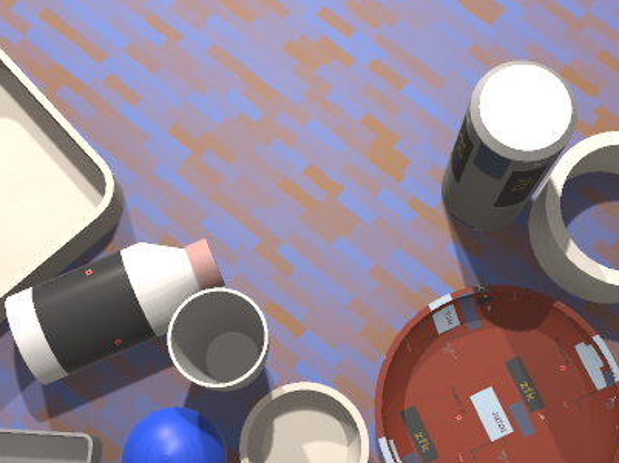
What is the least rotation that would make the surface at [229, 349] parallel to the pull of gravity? 90 degrees
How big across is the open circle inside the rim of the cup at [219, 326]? 4.8 centimeters
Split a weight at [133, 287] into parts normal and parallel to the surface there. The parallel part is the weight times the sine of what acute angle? 6 degrees
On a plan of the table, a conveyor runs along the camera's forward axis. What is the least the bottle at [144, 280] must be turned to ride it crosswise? 23 degrees
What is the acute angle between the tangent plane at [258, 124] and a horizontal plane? 0 degrees
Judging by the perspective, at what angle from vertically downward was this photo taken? 16 degrees
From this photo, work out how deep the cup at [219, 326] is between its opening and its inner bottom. 7.6 centimeters
